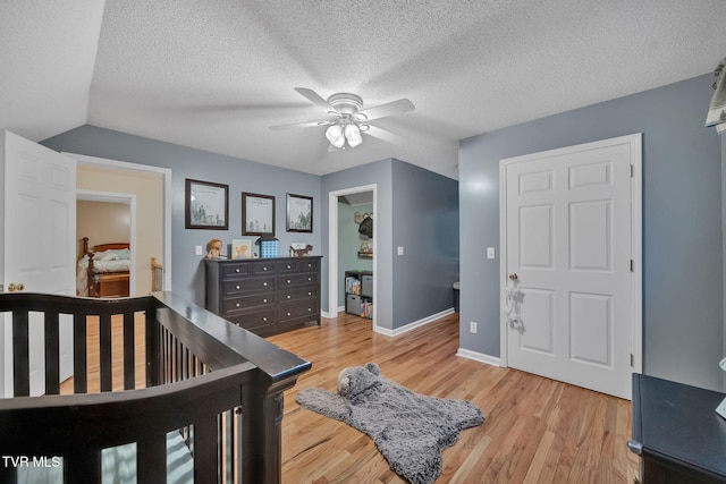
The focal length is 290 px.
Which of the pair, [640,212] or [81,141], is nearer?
[640,212]

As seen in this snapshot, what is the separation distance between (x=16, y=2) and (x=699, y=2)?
2954mm

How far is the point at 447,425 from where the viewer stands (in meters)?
1.81

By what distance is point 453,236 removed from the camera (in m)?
5.02

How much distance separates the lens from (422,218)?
14.2 feet

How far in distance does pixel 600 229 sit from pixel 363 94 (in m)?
2.09

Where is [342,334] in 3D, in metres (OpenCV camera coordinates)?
(-0.27, 1.18, 3.75)

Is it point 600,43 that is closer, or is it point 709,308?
point 600,43

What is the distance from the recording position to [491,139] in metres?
2.88

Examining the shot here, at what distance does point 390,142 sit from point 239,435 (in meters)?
2.95

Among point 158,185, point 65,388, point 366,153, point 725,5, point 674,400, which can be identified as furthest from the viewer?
point 158,185

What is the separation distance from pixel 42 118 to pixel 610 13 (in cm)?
361

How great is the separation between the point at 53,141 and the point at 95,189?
2.45 m

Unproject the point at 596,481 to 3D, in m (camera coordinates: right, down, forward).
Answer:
(1.14, 1.17, 1.44)

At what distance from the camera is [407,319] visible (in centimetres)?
400

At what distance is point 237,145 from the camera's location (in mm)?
3303

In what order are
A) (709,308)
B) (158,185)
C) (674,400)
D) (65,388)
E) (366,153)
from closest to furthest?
1. (674,400)
2. (709,308)
3. (65,388)
4. (366,153)
5. (158,185)

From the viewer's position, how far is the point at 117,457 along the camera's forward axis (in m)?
1.00

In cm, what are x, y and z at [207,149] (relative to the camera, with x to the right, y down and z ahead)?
(-181, -108, 341)

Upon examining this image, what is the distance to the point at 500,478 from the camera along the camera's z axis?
4.80ft

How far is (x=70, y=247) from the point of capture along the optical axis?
99.7 inches

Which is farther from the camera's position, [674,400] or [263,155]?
[263,155]

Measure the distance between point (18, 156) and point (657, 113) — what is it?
14.6 feet
